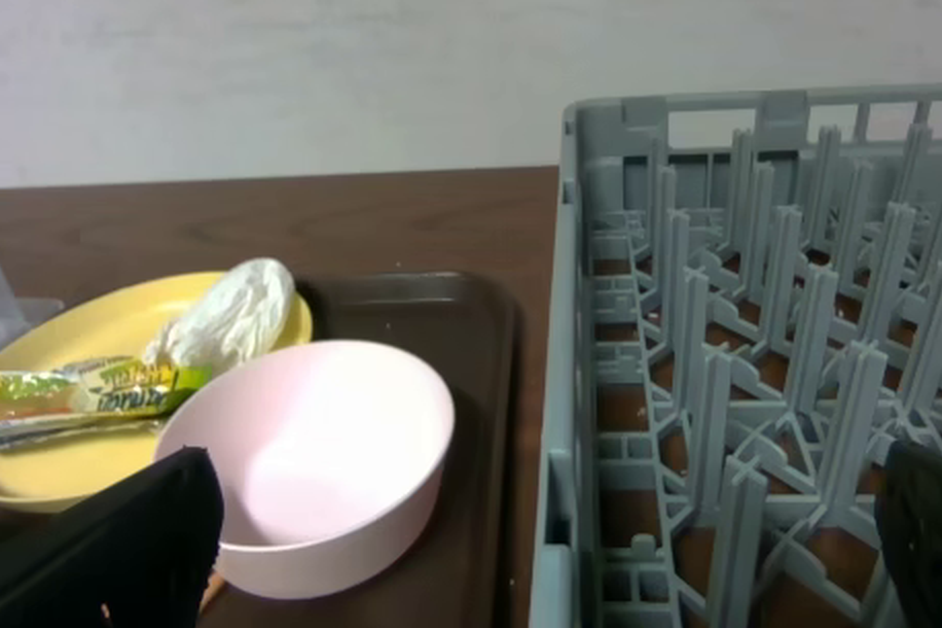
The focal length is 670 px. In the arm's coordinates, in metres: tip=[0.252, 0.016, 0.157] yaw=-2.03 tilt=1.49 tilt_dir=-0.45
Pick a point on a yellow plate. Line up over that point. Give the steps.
Yellow plate: pixel (35, 478)
Spot straight below the gripper: below the picture
Offset right in the picture ≈ -0.252 m
Offset up in the picture ≈ 0.155 m
Picture right, in the arm's axes = (cos(yaw), sin(yaw)) = (cos(-2.03), sin(-2.03)) = (-0.443, -0.896)
Picture up, in the arm's axes = (-sin(yaw), cos(yaw)) = (0.896, -0.443)
Move = offset right × picture right + offset up × picture up = -0.252 × (-0.443, -0.896) + 0.155 × (0.896, -0.443) = (0.251, 0.157) m
Goal = tip + move = (0.252, 0.016) + (0.251, 0.157) = (0.503, 0.173) m
Length of the move = √(0.251² + 0.157²) = 0.296 m
Lined up before moving (within 0.02 m)? 0.296 ≥ 0.02, so no
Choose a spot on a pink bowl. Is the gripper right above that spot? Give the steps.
Pink bowl: pixel (323, 421)
Spot straight below the gripper: below the picture
Offset right in the picture ≈ -0.115 m
Offset up in the picture ≈ 0.173 m
Picture right, in the arm's axes = (cos(yaw), sin(yaw)) = (cos(-2.03), sin(-2.03)) = (-0.443, -0.896)
Picture up, in the arm's axes = (-sin(yaw), cos(yaw)) = (0.896, -0.443)
Move = offset right × picture right + offset up × picture up = -0.115 × (-0.443, -0.896) + 0.173 × (0.896, -0.443) = (0.206, 0.026) m
Goal = tip + move = (0.252, 0.016) + (0.206, 0.026) = (0.458, 0.042) m
Length of the move = √(0.206² + 0.026²) = 0.208 m
Lined up (within 0.02 m)? 0.208 ≥ 0.02, so no
